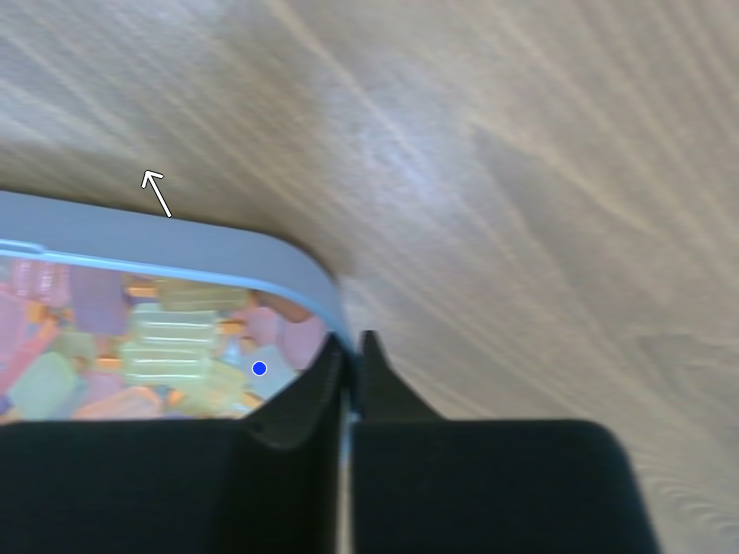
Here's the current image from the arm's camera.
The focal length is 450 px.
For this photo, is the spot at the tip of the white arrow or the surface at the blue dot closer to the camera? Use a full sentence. From the camera's viewpoint, the closer of the spot at the tip of the white arrow and the surface at the blue dot is the spot at the tip of the white arrow.
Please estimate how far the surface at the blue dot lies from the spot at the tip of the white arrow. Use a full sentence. distance from the surface at the blue dot to the spot at the tip of the white arrow is roughly 7.8cm
